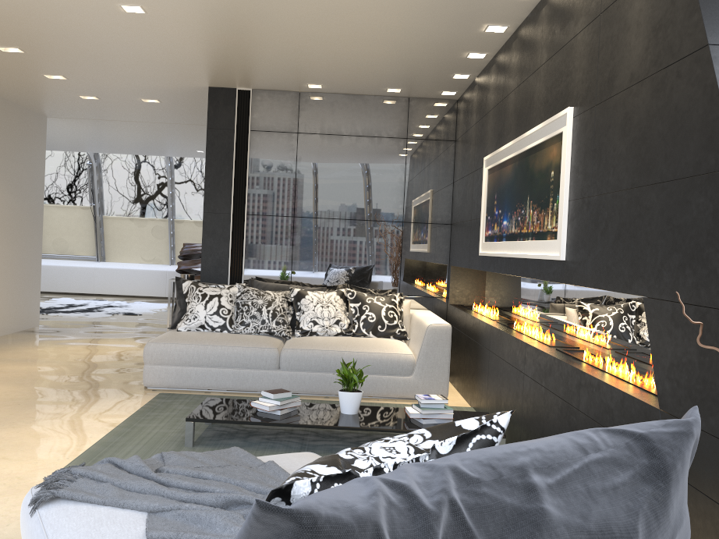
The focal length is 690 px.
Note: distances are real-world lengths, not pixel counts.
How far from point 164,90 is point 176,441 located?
4.39 meters

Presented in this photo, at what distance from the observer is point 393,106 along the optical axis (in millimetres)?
7231

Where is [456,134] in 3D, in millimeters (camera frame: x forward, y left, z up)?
(7224, -1013, 1409)

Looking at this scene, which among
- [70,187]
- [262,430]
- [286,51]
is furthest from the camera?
[70,187]

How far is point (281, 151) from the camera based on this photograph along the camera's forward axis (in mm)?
7205

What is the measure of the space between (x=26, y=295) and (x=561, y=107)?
7.78m

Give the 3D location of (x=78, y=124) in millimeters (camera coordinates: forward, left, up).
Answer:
(9989, 4094, 2113)

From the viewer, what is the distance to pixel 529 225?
14.2 ft

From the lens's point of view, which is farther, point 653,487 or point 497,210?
point 497,210

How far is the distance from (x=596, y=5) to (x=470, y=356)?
10.9 feet

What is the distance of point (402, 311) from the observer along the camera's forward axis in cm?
685

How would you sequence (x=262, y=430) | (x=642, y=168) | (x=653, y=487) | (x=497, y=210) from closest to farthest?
(x=653, y=487)
(x=642, y=168)
(x=262, y=430)
(x=497, y=210)

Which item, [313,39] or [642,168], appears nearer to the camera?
[642,168]

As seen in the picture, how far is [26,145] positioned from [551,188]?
747cm

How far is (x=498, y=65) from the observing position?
213 inches

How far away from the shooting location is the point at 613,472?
4.17ft

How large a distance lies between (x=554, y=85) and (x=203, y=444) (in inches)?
120

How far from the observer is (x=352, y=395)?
458 cm

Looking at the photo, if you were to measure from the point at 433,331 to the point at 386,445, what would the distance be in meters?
4.49

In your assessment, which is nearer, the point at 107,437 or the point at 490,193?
the point at 107,437

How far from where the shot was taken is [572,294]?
15.1 feet

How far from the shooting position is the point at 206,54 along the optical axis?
19.5 feet

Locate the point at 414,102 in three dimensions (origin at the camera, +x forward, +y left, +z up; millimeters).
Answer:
(7239, -576, 1749)
